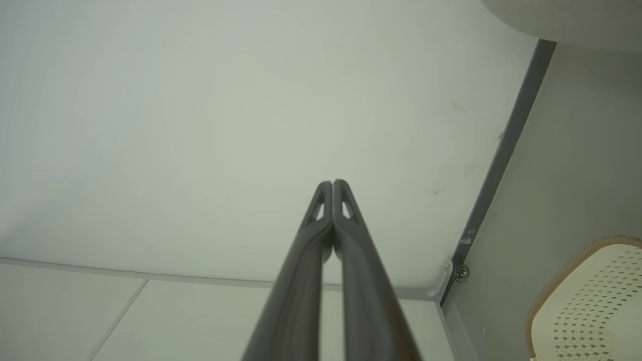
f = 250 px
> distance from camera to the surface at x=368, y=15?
roughly 55.3 cm
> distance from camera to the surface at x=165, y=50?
roughly 58.9 cm
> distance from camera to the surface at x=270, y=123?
roughly 70.1 cm
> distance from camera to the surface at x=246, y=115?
roughly 68.7 cm
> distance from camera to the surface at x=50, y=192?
roughly 83.3 cm
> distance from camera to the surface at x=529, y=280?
roughly 65.1 cm
